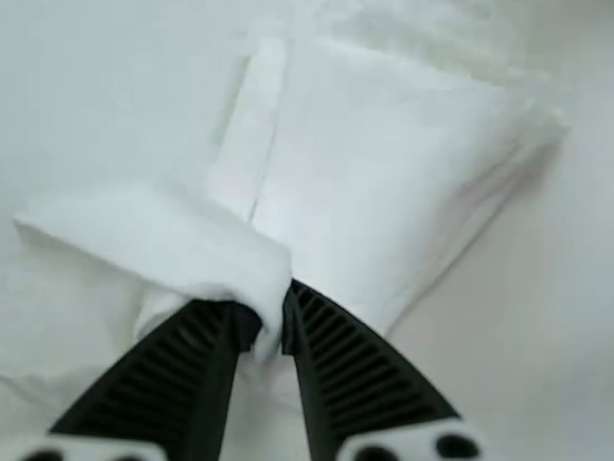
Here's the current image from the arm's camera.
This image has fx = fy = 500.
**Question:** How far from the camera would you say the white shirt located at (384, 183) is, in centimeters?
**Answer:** 21 cm

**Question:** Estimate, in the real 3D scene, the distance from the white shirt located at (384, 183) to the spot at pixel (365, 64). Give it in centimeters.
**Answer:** 5 cm

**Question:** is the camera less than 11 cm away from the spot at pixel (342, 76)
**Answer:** no

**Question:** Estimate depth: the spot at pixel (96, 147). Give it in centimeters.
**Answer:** 24 cm

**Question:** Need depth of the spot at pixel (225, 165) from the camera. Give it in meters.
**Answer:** 0.22 m

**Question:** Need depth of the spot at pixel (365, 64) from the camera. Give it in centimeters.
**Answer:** 22 cm

